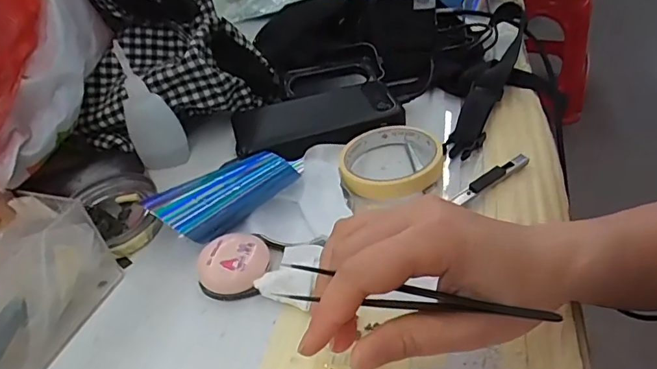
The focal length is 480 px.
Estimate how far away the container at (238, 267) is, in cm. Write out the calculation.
Edge pixels: (196, 266), (269, 266)
Actual size ≈ 5.2 cm
Size in pixels = 269 − 196 = 73 px
Depth = focal length × actual size ÷ size in pixels = 480 × 5.2 ÷ 73 = 34.2 cm
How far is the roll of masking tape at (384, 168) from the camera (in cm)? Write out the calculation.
Edge pixels: (338, 163), (443, 163)
Actual size ≈ 8.9 cm
Size in pixels = 443 − 338 = 105 px
Depth = focal length × actual size ÷ size in pixels = 480 × 8.9 ÷ 105 = 40.7 cm
